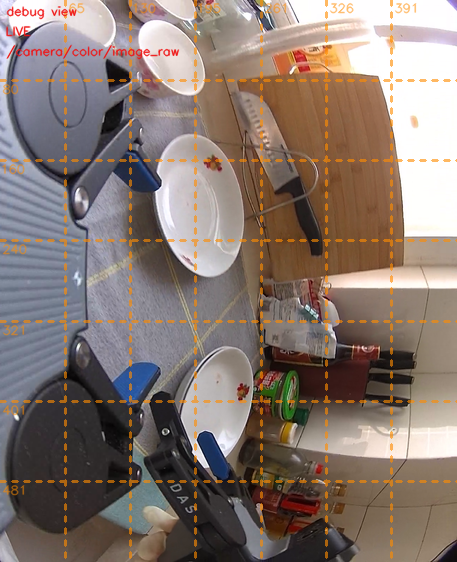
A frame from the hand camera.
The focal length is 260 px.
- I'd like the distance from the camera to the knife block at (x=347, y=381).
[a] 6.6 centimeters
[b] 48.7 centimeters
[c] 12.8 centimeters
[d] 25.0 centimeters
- b
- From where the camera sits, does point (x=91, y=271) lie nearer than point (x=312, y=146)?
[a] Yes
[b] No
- a
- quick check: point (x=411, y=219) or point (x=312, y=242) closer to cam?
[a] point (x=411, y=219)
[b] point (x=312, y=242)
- b
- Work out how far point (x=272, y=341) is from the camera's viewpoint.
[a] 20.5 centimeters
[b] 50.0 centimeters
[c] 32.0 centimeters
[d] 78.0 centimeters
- b
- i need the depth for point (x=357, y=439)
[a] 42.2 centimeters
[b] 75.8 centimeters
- a
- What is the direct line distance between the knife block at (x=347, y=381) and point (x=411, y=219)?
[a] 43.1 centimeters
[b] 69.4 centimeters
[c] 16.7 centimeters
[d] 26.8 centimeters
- a
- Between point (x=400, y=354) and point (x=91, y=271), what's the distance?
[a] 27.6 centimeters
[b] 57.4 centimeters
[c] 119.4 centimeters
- b
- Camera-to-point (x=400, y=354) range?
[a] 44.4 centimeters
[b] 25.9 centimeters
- a
